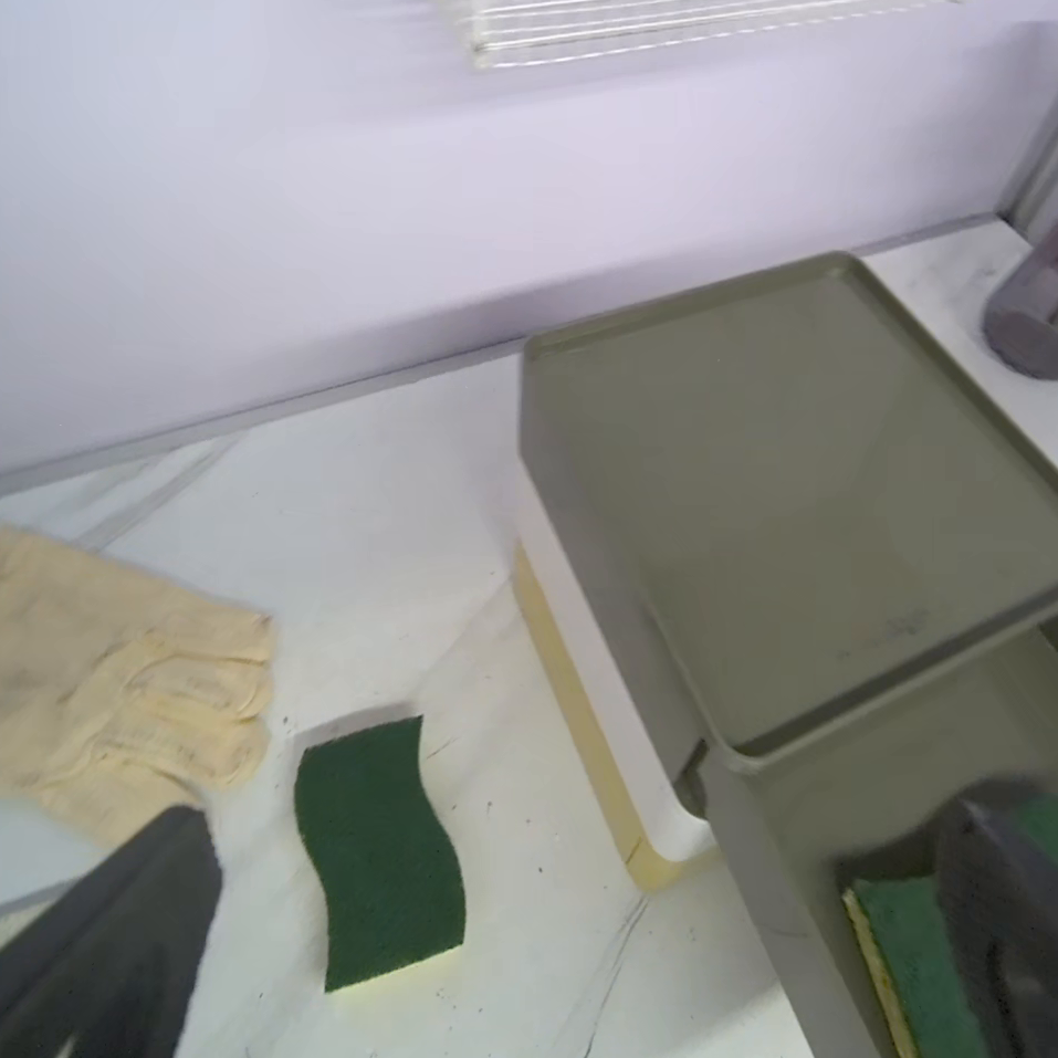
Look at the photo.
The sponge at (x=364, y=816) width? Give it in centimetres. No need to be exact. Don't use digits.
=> Seven centimetres.
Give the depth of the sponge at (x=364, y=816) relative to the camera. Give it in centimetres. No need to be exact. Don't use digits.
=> Forty centimetres.
